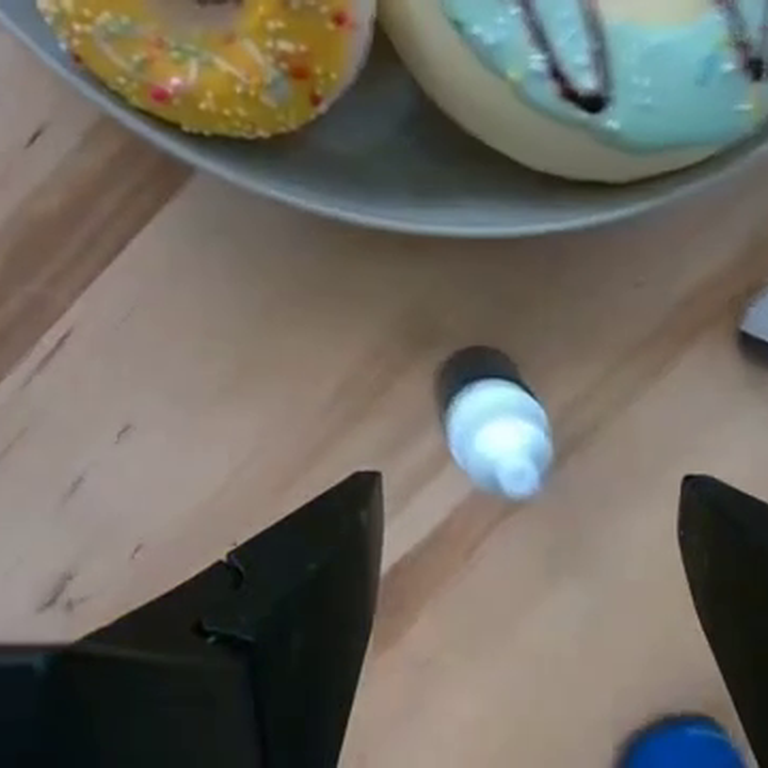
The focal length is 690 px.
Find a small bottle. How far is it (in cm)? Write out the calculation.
Location: (498, 423)
Endpoints: (446, 434), (544, 414)
Size in pixels = √((544 - 446)² + (434 - 414)²) = 100 px
Real size ≈ 1.7 cm
Depth = focal length × real size / size in pixels = 690 × 1.7 / 100 = 11.7 cm
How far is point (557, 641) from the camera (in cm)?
17.4
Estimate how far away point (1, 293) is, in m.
0.131
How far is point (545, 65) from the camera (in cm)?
10.1
